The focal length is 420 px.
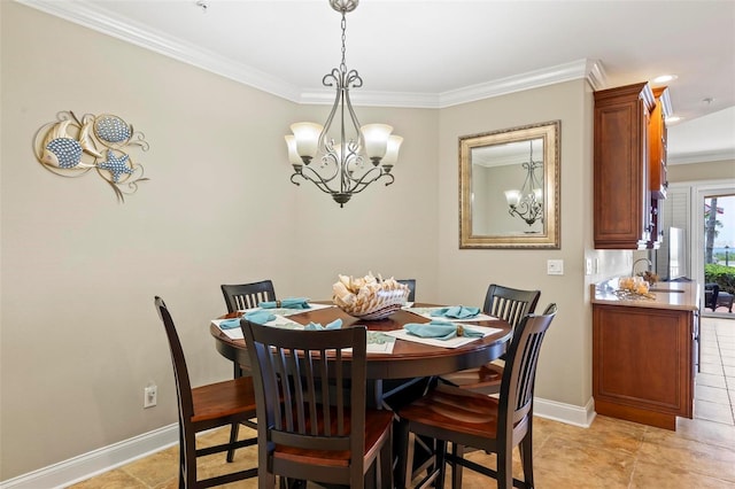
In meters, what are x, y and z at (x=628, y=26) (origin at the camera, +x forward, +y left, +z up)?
(2.51, -1.56, 1.30)

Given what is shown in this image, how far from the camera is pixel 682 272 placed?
694 centimetres

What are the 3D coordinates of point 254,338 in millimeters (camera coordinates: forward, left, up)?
(1459, 393, -325)

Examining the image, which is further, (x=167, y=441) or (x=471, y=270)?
(x=471, y=270)

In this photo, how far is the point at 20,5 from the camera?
210cm

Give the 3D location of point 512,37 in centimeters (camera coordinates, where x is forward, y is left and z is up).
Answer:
(264, -91, 130)

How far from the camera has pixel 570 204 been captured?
10.0 feet

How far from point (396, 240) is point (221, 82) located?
1.85 m

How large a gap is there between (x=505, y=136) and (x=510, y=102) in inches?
10.3

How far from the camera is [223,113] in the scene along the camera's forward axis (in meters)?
3.03

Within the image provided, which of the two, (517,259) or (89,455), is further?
(517,259)

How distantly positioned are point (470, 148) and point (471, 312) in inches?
69.6

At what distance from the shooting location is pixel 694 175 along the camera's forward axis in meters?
6.90

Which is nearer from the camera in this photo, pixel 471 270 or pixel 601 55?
pixel 601 55

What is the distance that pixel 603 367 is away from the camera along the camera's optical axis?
3100mm

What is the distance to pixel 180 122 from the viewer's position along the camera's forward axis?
277 cm

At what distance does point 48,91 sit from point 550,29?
9.31 feet

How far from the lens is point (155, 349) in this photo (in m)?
2.63

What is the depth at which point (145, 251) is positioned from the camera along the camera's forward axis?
2586 millimetres

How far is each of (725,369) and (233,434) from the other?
4.87 metres

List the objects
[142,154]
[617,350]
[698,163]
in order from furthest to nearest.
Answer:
[698,163] > [617,350] > [142,154]

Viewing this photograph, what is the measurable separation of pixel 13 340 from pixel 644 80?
14.8ft

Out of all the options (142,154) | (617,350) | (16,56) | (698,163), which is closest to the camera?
(16,56)
